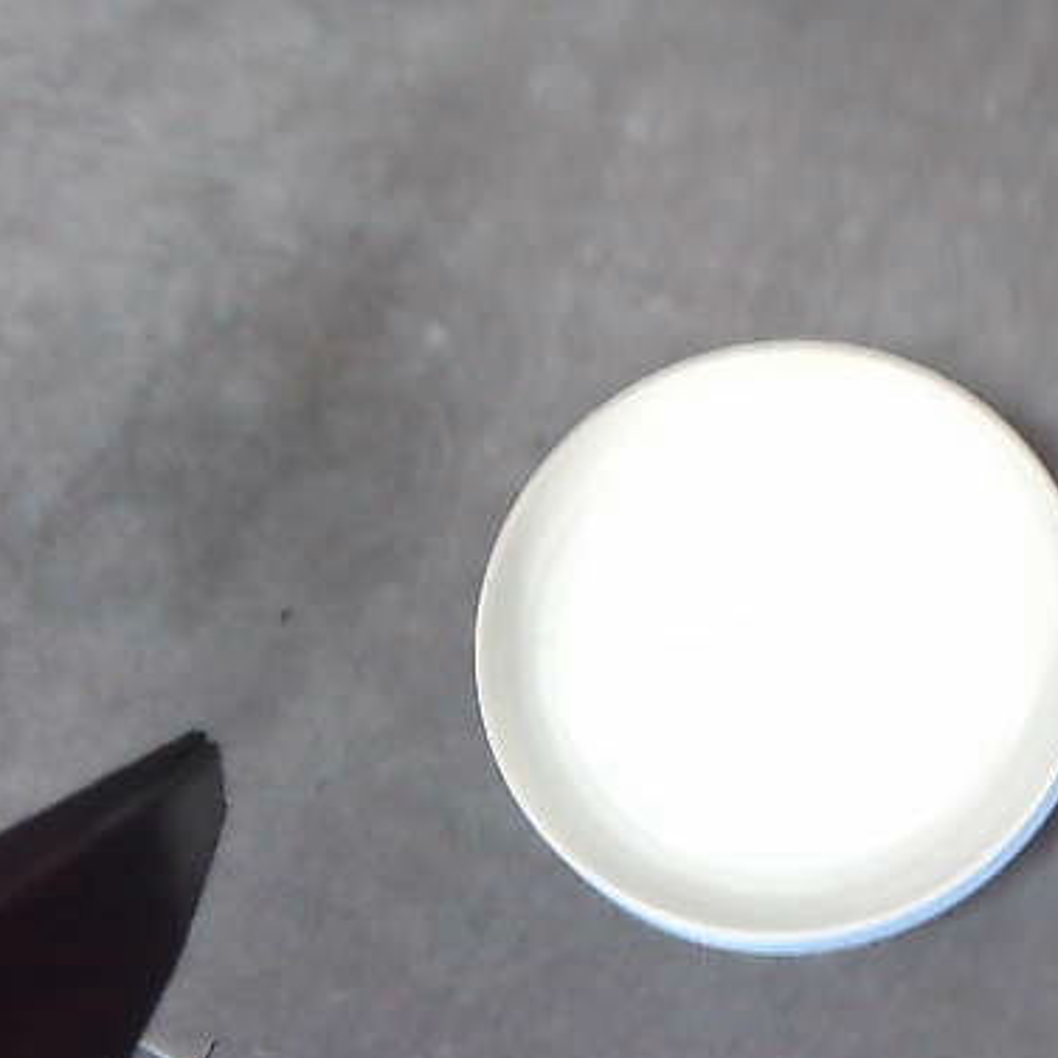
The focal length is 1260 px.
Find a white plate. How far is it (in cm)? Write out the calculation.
Location: (792, 623)
Opposite edges: (571, 864), (1007, 428)
Size in pixels = sqrt((1007 - 571)^2 + (864 - 428)^2) = 617 px
Real size: about 20.3 cm
Distance from the camera = focal length * real size / size in pixels = 1260 * 20.3 / 617 = 41.5 cm
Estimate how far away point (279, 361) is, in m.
0.56
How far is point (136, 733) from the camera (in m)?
0.49
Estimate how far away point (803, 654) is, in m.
0.43
